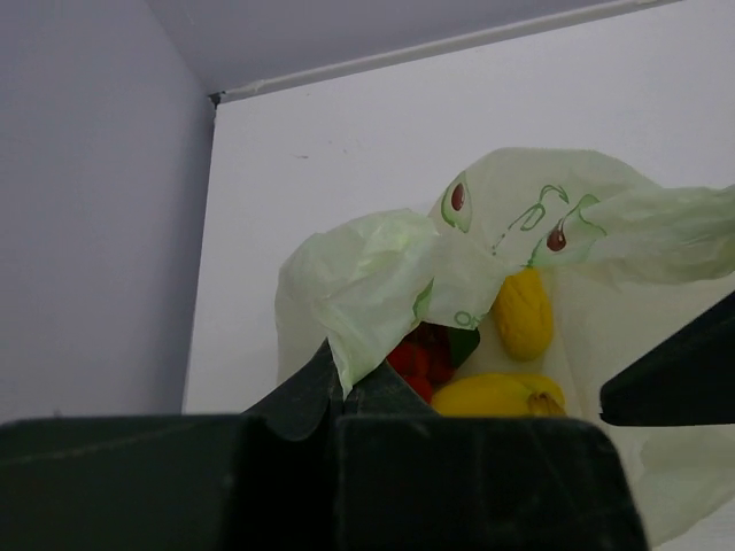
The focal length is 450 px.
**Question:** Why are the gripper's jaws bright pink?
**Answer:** The gripper's jaws aren't pink; they are black.

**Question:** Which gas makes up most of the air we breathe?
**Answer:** Nitrogen

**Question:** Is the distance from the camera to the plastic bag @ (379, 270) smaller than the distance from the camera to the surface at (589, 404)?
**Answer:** Yes.

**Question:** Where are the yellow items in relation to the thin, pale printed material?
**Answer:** They are inside the pale printed bag, partly covered by its folds.

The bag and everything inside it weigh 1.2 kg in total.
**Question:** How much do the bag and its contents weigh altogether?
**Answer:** They weigh 1.2 kg in total.

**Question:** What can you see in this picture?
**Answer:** A pale printed bag, yellow and red items, dark gripper parts, a white surface

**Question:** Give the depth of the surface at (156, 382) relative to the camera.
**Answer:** Approximately 47.6 centimetres.

